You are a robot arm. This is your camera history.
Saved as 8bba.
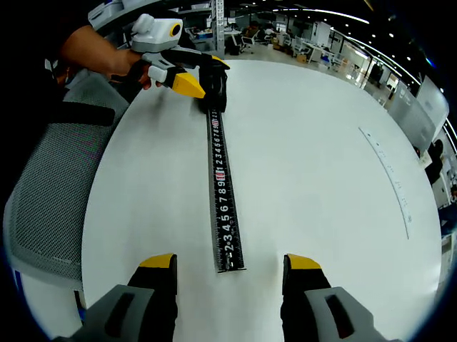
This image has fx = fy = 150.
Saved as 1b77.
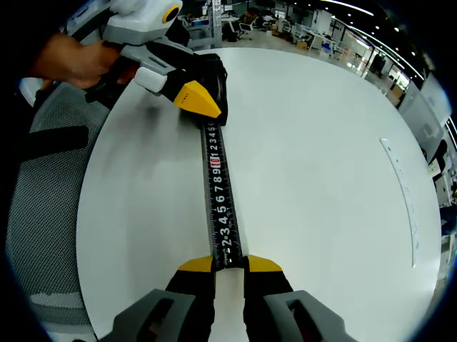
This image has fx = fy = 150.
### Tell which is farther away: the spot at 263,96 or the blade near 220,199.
spot at 263,96

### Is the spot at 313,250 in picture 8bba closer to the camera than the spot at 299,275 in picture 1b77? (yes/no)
no

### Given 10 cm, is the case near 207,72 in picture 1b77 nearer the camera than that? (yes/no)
no

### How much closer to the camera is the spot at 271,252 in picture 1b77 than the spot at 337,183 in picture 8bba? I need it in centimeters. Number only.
5.0

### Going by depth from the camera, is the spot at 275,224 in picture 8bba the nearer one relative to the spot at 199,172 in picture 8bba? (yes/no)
yes

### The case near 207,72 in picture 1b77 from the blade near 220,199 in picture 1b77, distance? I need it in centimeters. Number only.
14.4

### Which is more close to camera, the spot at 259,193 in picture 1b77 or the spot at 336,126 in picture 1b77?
spot at 259,193 in picture 1b77

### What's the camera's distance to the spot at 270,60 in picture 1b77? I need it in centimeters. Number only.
27.8

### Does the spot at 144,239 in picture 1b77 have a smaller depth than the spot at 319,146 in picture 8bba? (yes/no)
yes

